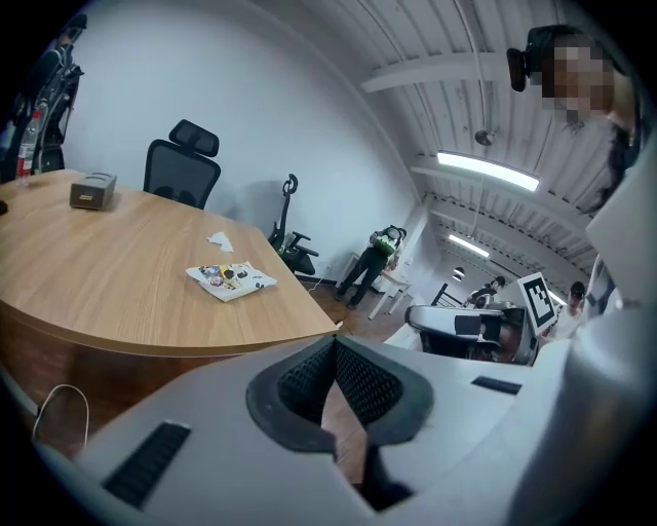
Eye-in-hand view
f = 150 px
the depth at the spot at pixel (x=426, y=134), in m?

About 1.82 metres.

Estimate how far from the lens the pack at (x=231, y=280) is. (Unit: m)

About 0.29 metres.

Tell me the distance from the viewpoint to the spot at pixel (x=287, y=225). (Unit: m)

About 1.83 metres.

